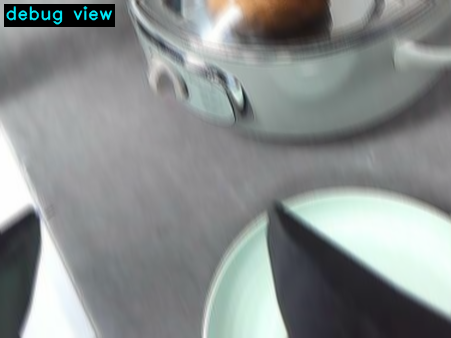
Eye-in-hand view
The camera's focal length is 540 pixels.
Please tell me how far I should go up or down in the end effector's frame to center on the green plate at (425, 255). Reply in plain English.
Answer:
According to the wrist camera, the green plate at (425, 255) sits relative to the claw's center line at 6.2 inches down.
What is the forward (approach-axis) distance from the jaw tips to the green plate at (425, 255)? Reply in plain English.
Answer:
The gripper's remaining advance to be level with the green plate at (425, 255) is 7.5 inches.
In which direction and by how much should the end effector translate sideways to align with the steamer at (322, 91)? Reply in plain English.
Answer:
Lining my fingers up with the steamer at (322, 91) takes a sideways move of 4.3 inches to the right.
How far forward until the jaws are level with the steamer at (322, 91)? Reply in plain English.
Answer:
In the gripper's forward direction, the gap from the tips to the steamer at (322, 91) measures 8.6 inches.
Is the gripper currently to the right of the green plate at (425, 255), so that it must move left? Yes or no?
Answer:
no
